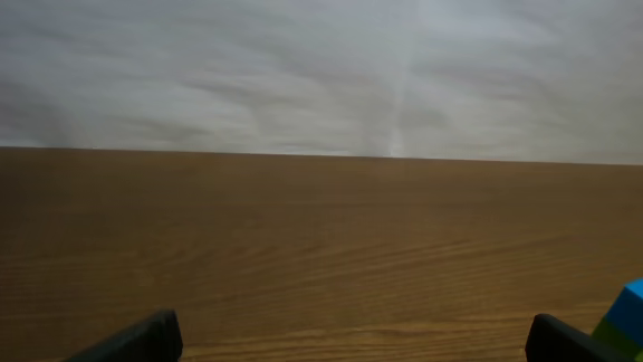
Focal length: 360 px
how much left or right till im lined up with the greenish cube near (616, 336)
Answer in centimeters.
18.1 centimeters to the right.
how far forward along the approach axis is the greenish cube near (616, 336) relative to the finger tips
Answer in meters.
0.115 meters more.
